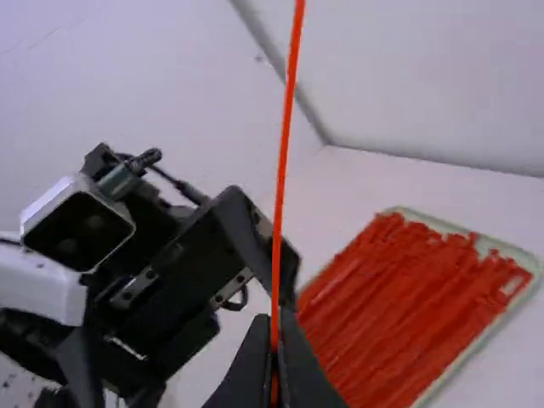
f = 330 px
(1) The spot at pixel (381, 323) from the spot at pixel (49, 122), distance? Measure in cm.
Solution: 76.5
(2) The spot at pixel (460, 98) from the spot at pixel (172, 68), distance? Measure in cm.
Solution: 61.4
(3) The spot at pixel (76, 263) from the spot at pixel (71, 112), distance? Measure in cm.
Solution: 68.8
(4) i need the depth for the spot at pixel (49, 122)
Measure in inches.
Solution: 28.2
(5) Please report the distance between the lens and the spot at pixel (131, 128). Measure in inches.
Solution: 30.7
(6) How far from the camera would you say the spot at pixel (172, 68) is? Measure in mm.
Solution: 782
